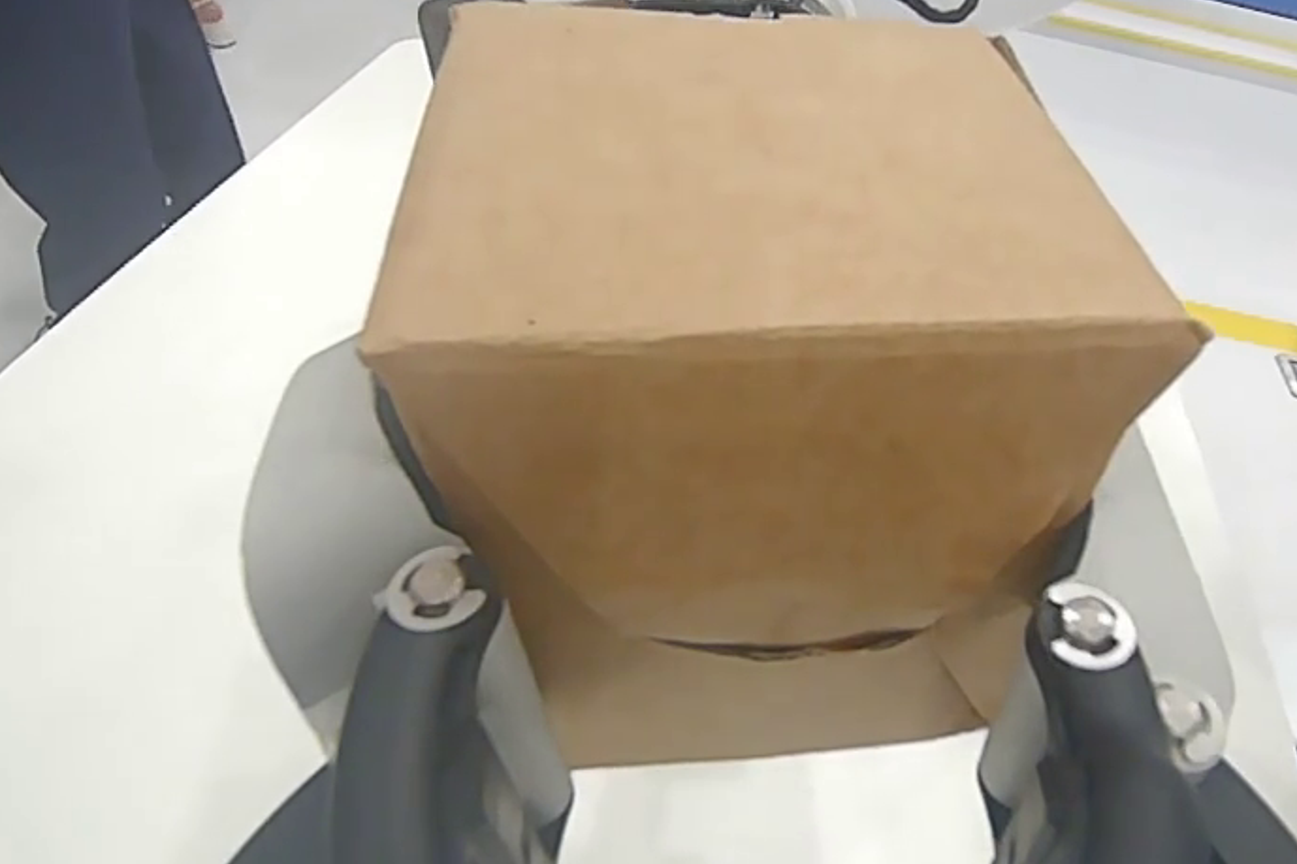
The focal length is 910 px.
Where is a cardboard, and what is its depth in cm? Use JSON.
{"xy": [761, 341], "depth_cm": 7.9}
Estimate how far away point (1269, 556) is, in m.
1.342
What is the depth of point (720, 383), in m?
0.081
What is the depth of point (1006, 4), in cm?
39.3
